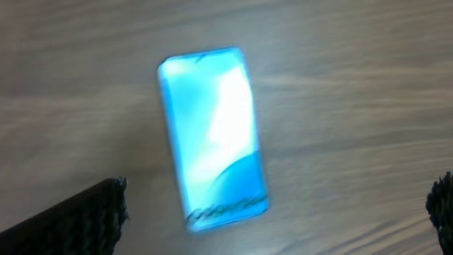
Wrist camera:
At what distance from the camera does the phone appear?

~0.28 m

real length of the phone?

~0.16 m

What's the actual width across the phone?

~0.08 m

